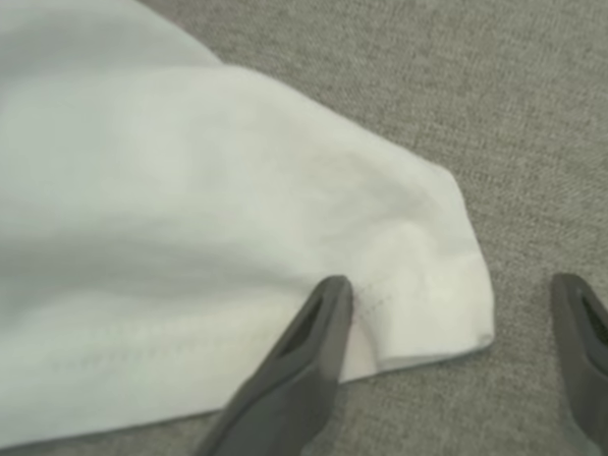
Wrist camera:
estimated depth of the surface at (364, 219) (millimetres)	100
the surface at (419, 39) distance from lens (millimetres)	119
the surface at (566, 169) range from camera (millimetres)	99
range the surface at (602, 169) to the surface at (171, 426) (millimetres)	102
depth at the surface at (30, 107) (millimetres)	102
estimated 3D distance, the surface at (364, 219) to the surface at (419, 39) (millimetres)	50
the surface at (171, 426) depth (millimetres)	102
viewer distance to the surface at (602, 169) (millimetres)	97
